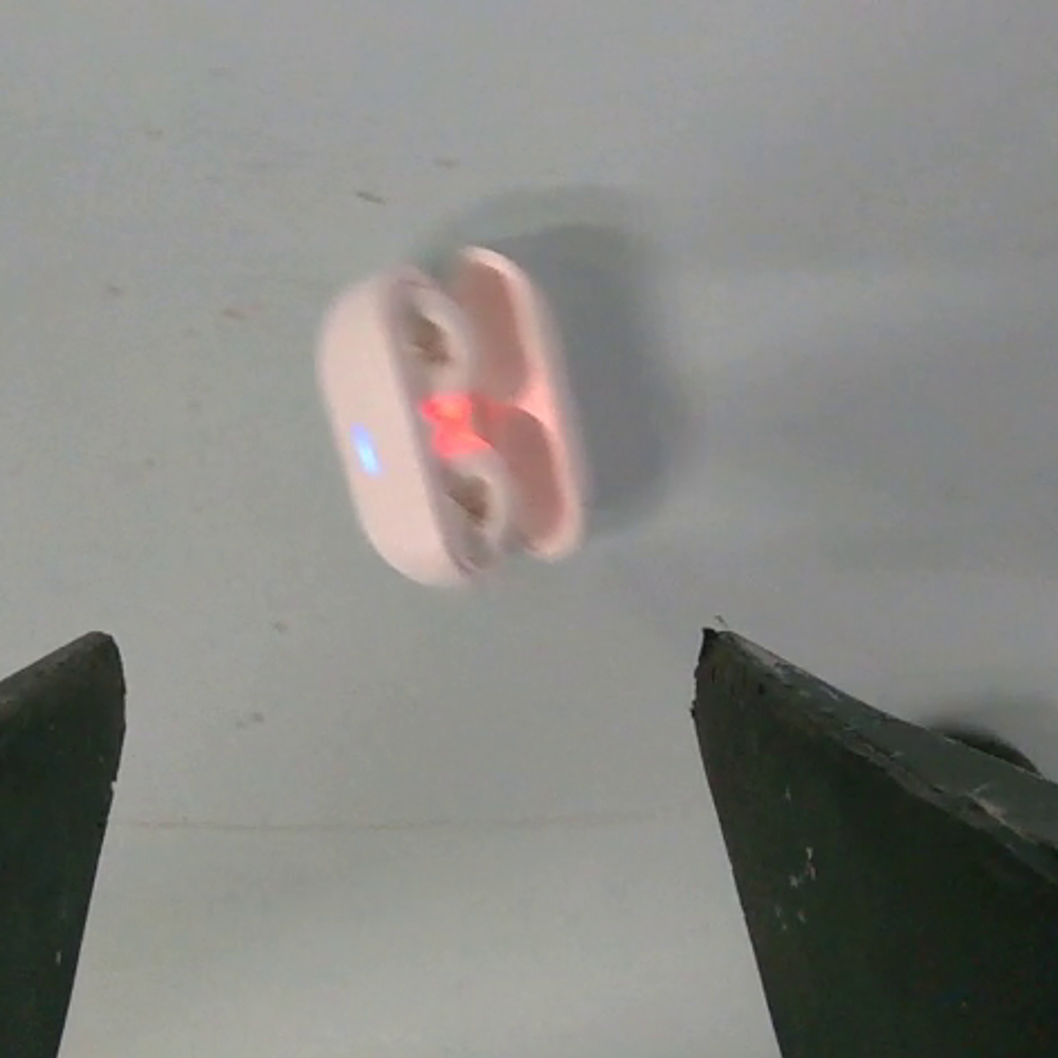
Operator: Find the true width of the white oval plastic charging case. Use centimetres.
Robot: I'd put it at 4.9 centimetres.
